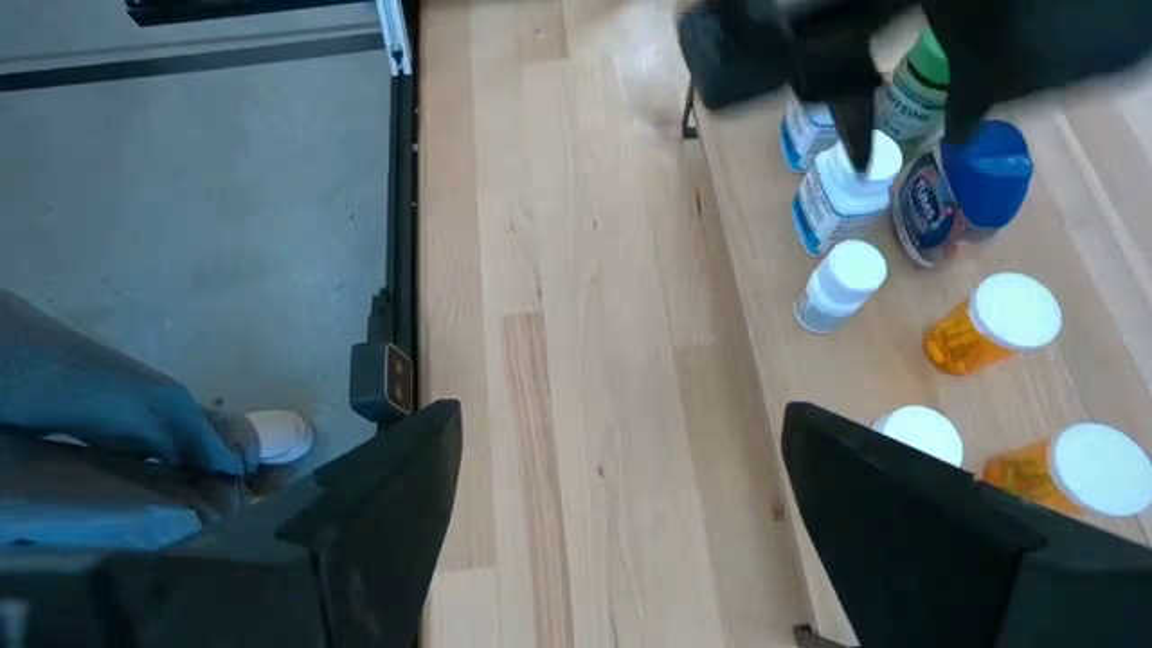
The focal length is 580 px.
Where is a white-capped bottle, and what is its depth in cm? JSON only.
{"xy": [850, 276], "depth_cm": 33.4}
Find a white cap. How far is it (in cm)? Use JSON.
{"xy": [1102, 467], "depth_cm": 28.9}
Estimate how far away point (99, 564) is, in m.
0.034
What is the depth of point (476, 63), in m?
0.565
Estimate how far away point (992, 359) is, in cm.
34.7
